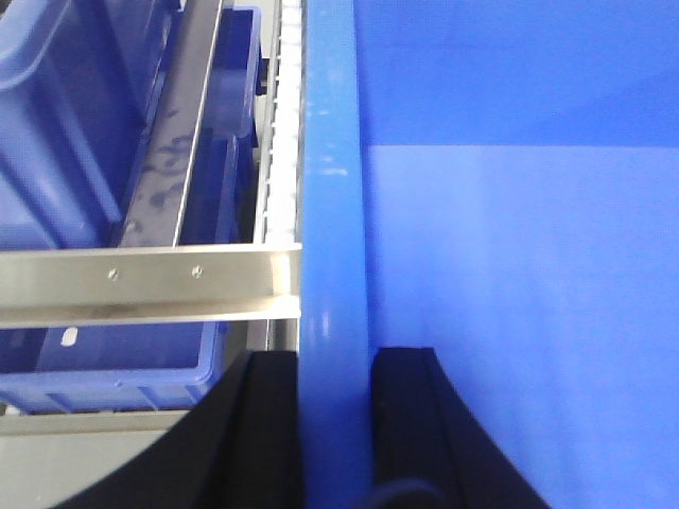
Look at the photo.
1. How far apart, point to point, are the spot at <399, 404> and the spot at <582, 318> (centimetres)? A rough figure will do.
roughly 24 cm
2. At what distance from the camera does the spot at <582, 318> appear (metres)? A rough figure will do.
Close to 0.29 m.
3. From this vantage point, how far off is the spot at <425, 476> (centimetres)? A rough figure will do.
7 cm from the camera.
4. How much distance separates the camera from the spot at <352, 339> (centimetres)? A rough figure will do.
I'd estimate 11 cm.
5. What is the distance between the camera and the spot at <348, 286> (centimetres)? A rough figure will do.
The depth is 12 cm.
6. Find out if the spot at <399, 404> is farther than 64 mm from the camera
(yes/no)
yes
